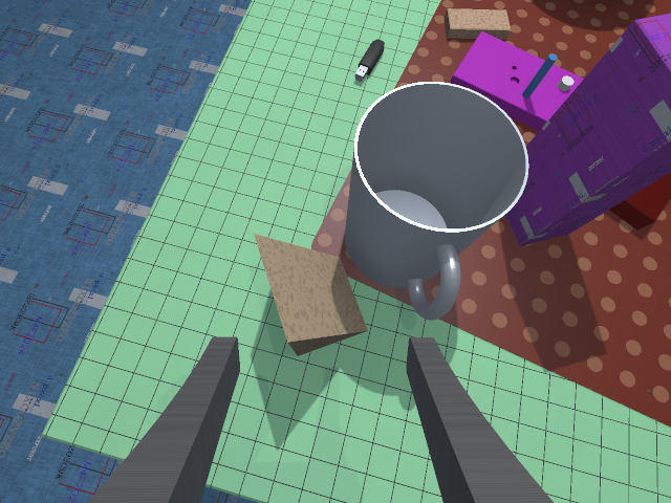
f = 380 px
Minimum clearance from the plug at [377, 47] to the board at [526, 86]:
2.8 in
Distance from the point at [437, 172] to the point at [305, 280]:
5.1 in
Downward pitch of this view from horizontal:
70°
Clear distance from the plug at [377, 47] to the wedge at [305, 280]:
6.9 in
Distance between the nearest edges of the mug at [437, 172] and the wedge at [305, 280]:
0.3 in
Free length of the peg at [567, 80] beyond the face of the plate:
0.3 in
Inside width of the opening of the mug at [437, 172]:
3.4 in
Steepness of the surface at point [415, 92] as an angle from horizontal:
89°
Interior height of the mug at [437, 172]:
4.6 in
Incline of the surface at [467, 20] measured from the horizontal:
0°
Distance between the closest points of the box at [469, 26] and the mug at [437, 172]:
7.1 in
